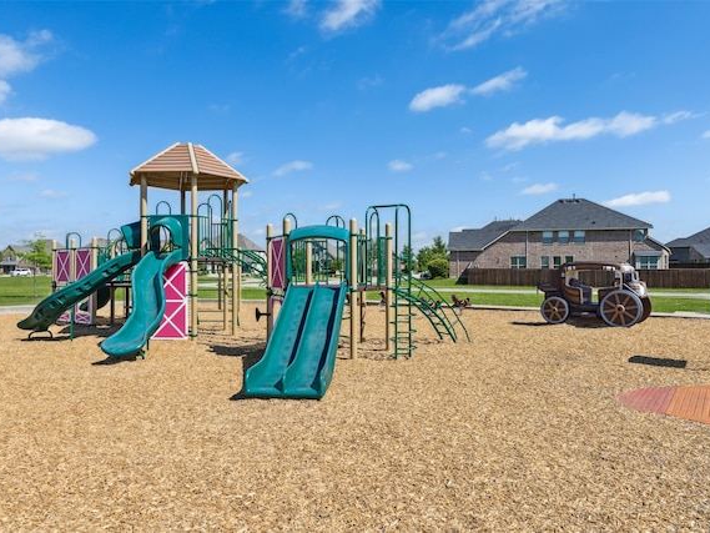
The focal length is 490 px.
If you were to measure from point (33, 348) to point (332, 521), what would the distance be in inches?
466

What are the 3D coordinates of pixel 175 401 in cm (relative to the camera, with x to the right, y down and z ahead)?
(-286, 214, 766)

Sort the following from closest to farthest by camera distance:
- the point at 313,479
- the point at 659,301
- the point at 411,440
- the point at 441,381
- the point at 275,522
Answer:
the point at 275,522 → the point at 313,479 → the point at 411,440 → the point at 441,381 → the point at 659,301

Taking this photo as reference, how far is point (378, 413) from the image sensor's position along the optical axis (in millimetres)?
6957

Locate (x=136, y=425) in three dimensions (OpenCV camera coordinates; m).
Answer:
(-2.95, 2.14, 6.50)

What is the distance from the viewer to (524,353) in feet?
38.1

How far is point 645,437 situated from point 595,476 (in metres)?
1.58

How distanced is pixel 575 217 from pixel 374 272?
4357cm

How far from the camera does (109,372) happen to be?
9.79 meters

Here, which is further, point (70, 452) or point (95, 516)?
point (70, 452)

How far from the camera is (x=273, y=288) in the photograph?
11.7 meters

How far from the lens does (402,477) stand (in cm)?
482

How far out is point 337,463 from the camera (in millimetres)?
5157

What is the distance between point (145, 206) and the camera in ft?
45.9

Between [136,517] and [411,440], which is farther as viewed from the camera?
[411,440]

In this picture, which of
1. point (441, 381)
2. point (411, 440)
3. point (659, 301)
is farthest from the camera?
point (659, 301)

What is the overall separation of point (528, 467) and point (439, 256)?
58.2 metres

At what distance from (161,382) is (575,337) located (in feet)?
36.3

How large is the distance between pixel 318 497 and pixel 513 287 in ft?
131

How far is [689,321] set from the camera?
1722 cm

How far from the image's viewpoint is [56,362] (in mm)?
10793

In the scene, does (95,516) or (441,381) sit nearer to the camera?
(95,516)

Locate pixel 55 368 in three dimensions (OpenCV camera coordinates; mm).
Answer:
(-6319, 2160, 10121)
